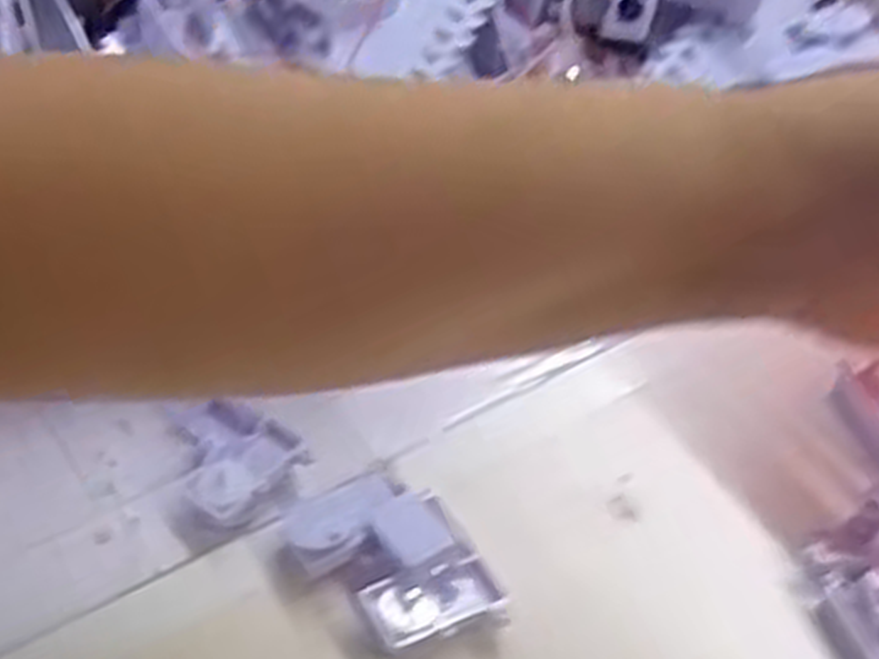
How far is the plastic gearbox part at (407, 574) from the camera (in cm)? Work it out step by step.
Endpoints: (335, 488), (444, 638)
True size ≈ 5.8 cm
Size in pixels = √((444 − 335)² + (638 − 488)²) = 185 px
Focal length ≈ 1290 px
Depth = focal length × true size ÷ size in pixels = 1290 × 5.8 ÷ 185 = 40.4 cm
